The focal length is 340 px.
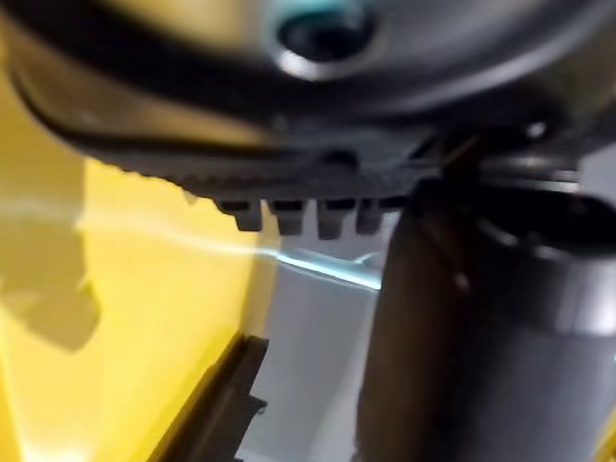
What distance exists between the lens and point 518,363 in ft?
0.15

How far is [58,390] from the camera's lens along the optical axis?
5.15 inches

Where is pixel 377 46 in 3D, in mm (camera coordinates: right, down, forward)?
(9, -24, 47)

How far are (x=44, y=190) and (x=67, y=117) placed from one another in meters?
0.07

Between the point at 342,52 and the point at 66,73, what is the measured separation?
3.8 centimetres

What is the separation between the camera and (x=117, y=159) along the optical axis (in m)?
0.06

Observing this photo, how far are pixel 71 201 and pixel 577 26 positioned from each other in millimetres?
138

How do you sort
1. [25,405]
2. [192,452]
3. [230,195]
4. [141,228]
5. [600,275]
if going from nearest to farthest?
[600,275] < [230,195] < [25,405] < [141,228] < [192,452]

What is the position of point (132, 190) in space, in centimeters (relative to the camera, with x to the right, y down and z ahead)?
(-7.5, -1.7, 14.8)

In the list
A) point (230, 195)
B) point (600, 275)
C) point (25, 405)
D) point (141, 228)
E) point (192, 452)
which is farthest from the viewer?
point (192, 452)

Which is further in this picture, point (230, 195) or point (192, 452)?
point (192, 452)

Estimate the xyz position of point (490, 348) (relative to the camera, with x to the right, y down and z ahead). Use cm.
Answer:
(2.6, 1.7, 4.7)

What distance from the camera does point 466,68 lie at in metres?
0.05

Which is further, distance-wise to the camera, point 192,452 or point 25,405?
point 192,452

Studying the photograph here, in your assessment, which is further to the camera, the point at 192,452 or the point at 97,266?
the point at 192,452

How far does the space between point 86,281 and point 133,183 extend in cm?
4.5

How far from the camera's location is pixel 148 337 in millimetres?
185

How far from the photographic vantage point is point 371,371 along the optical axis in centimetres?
7.5

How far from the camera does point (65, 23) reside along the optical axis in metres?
0.04

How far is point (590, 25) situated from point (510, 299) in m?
0.04

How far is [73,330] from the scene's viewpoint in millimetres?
132

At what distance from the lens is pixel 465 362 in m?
0.05

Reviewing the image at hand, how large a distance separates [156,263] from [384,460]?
0.15m
